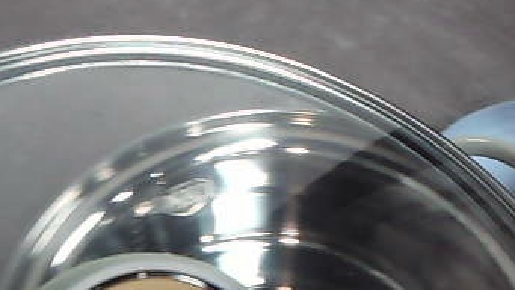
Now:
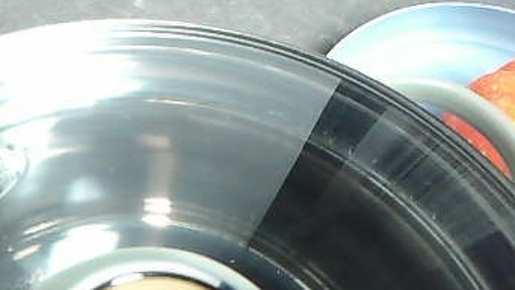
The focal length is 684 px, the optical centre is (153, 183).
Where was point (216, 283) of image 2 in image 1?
moved
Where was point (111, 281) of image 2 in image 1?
moved
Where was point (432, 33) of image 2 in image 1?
out of view
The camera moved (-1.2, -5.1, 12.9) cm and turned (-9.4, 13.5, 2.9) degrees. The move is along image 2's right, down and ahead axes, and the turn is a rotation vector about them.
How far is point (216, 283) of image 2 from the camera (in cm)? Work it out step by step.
Match in image 1: it moved, so can't triangulate
Estimated depth ≈ 11.1 cm
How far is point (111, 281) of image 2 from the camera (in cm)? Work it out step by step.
Match in image 1: it moved, so can't triangulate
Estimated depth ≈ 11.0 cm
